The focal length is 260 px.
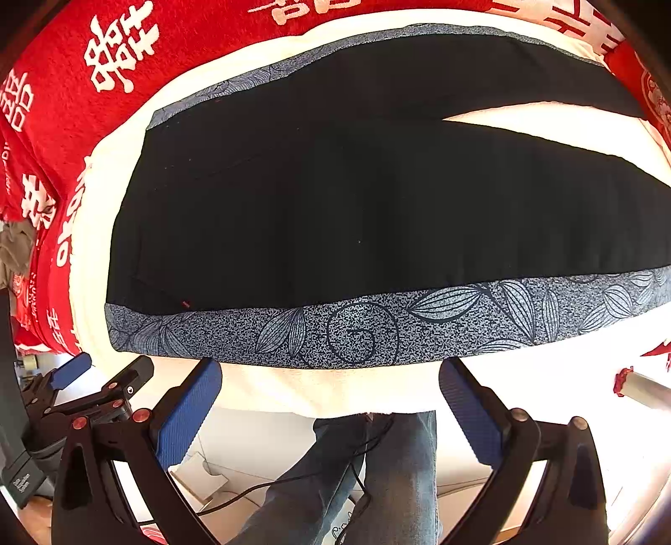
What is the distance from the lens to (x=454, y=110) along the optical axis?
172 millimetres

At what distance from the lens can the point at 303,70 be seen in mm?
211

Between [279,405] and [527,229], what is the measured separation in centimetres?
26.9

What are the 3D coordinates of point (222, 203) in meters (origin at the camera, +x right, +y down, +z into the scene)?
(-0.101, -0.078, 0.213)

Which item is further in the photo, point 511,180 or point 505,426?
point 511,180

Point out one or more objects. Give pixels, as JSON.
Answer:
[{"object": "thin black cable", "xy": [253, 488]}]

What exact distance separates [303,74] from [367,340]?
0.911 feet

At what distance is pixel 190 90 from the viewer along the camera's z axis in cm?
25.3

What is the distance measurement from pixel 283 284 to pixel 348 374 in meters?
0.09

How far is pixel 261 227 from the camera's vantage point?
20.2 centimetres

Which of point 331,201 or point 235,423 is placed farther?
point 235,423

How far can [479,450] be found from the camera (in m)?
0.07

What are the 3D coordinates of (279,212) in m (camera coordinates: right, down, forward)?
(-0.043, -0.062, 0.200)

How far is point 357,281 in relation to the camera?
181 millimetres

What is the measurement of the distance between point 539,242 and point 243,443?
38.56 inches

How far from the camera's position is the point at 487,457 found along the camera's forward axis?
0.198 feet

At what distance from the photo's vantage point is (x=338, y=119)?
0.19m
